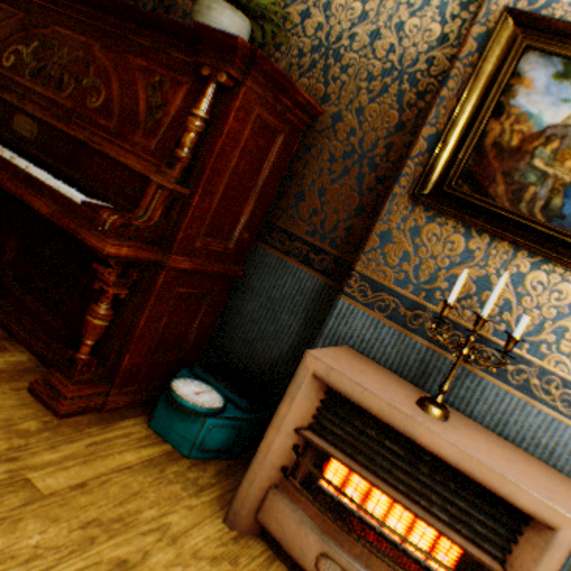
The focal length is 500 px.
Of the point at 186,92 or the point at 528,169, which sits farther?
the point at 186,92

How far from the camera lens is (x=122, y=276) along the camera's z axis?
2.55 m

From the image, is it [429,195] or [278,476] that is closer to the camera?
[278,476]

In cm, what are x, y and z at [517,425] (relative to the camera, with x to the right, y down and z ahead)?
(107, 64, 223)

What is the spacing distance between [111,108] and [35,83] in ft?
2.19

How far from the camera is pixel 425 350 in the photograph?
2.45 m

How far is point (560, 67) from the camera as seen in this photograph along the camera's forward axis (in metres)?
2.22

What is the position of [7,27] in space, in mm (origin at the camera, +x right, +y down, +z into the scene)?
(-1776, -1657, 3344)

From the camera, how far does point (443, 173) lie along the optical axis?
7.98 feet

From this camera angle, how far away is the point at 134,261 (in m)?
2.56

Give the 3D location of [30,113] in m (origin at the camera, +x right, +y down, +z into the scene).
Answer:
(-1.48, -1.00, 3.02)

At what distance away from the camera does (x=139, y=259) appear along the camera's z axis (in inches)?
102

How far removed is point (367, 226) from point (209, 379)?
51.4 inches

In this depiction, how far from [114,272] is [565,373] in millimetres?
2159

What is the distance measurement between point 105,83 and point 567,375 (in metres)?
2.83

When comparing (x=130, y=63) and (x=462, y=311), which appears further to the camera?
(x=130, y=63)

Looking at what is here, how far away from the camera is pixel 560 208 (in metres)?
2.19

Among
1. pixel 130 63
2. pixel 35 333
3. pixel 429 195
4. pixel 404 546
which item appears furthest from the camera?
pixel 35 333

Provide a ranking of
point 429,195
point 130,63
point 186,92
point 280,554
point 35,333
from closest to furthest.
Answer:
point 280,554
point 429,195
point 186,92
point 130,63
point 35,333

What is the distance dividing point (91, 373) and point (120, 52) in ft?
5.88

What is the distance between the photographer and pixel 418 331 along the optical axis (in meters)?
2.47

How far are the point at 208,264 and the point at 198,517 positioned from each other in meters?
1.33

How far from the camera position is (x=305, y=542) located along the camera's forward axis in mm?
2110
